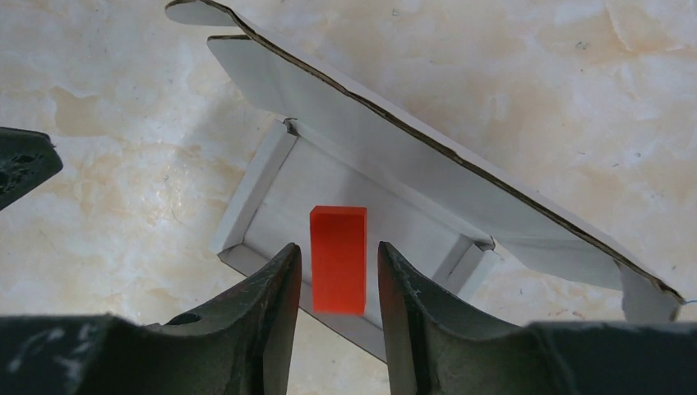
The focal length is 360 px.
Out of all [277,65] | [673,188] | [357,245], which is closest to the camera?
[277,65]

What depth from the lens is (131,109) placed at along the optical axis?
0.213 m

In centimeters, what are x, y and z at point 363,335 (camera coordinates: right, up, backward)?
(0.9, -8.1, -21.2)

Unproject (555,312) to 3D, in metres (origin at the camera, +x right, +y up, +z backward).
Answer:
(0.119, -0.065, -0.203)

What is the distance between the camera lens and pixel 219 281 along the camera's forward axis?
219 millimetres

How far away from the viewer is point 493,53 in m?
0.192

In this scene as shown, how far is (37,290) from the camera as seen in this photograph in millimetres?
231

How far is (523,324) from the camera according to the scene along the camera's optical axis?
205mm

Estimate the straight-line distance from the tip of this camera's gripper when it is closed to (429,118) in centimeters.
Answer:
9.5

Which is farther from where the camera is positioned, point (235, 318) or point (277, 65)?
point (277, 65)

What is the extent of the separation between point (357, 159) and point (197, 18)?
0.124m

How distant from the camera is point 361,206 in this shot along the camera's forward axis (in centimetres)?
20.5

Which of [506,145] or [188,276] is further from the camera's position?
[188,276]

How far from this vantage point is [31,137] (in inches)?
3.56

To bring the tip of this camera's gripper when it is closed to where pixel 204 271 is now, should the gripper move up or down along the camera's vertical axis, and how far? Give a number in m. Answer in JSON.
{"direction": "down", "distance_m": 0.024}

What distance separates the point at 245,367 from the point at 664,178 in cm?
23.2

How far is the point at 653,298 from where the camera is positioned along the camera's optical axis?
7.8 centimetres

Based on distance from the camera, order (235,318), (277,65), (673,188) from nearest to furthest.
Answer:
1. (235,318)
2. (277,65)
3. (673,188)

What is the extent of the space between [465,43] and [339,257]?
0.135 meters

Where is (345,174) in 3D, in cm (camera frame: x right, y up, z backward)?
(-0.2, 1.4, -20.5)

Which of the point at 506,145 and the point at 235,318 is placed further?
the point at 506,145

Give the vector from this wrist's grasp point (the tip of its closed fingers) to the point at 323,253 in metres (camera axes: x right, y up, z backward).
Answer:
(-0.007, -0.002, 0.000)

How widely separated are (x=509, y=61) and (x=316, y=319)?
18.4 cm

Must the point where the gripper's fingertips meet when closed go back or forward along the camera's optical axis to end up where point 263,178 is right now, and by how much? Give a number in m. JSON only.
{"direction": "forward", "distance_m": 0.046}

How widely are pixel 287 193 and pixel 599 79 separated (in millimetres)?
182

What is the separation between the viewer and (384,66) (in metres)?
0.197
